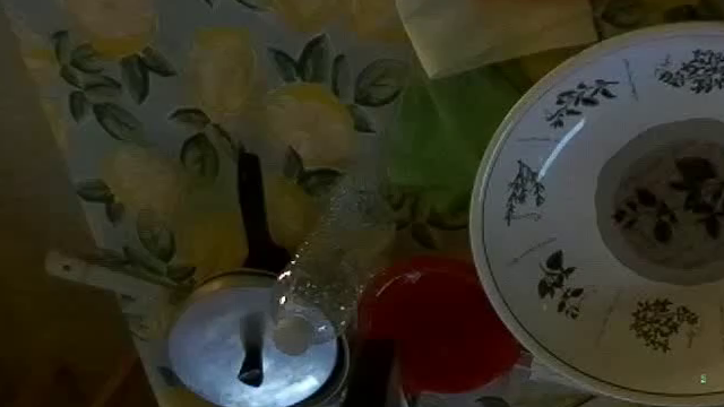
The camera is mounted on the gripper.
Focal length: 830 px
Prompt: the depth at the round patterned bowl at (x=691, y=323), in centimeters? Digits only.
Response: 67.6

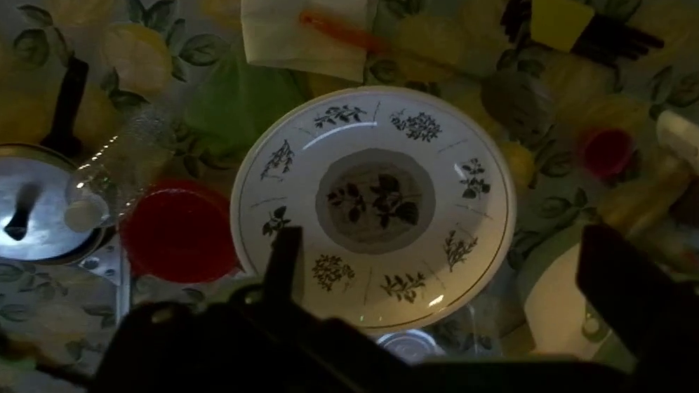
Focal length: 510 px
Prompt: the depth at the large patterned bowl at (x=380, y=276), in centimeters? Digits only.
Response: 67.8

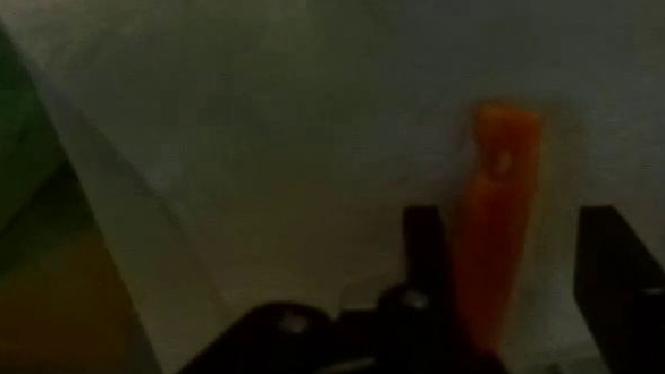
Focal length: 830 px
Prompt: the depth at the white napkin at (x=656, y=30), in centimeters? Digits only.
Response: 14.0

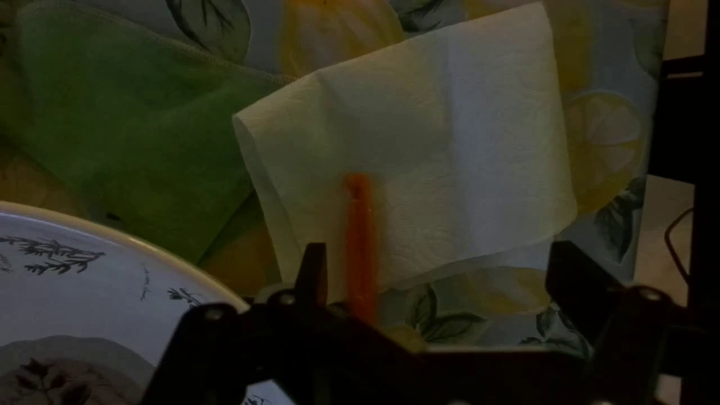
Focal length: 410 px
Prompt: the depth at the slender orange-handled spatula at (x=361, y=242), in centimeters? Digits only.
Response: 23.5

